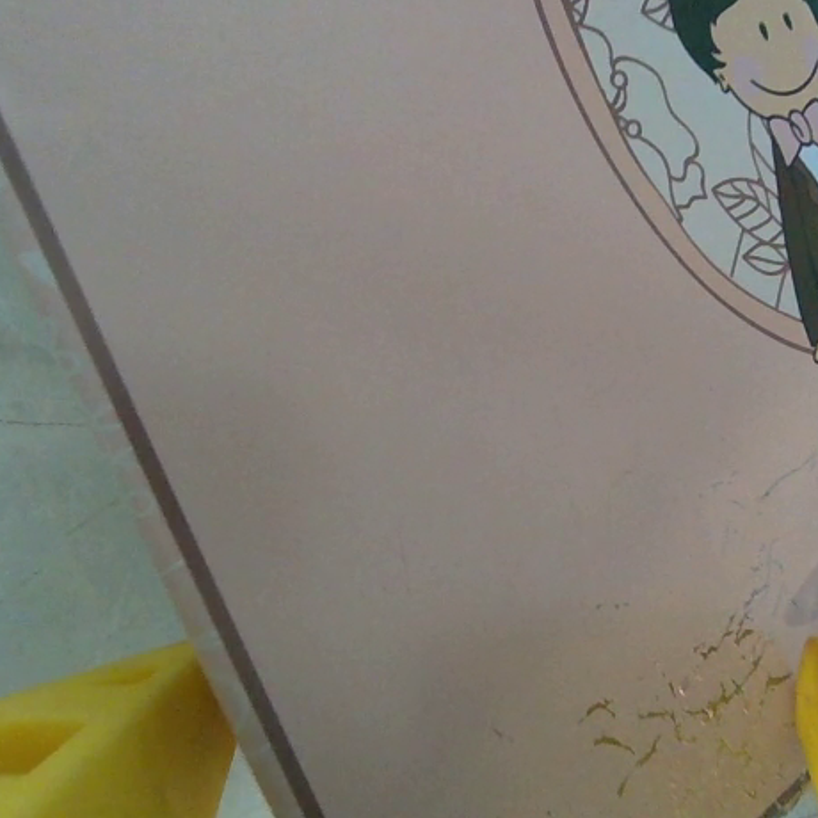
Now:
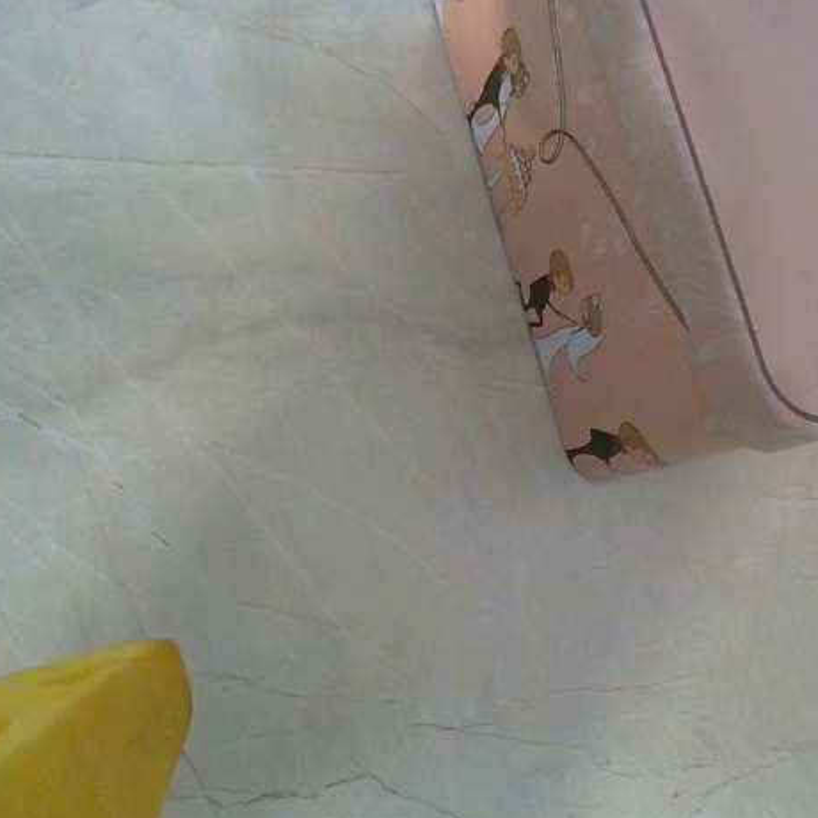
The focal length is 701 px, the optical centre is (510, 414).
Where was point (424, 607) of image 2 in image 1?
out of view
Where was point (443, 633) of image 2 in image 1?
out of view
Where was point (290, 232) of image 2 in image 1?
out of view
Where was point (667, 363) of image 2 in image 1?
out of view
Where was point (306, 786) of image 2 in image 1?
out of view
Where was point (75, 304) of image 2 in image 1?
out of view
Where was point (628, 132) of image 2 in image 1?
out of view
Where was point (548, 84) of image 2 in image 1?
out of view
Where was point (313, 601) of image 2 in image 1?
out of view
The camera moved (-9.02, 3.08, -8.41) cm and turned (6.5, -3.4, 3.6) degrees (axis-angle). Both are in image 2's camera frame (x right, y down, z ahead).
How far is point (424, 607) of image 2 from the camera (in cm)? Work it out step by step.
Match in image 1: out of view, so can't triangulate
Depth by eye ≈ 18.5 cm
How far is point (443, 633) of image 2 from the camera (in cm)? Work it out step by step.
Match in image 1: out of view, so can't triangulate
Depth by eye ≈ 18.5 cm
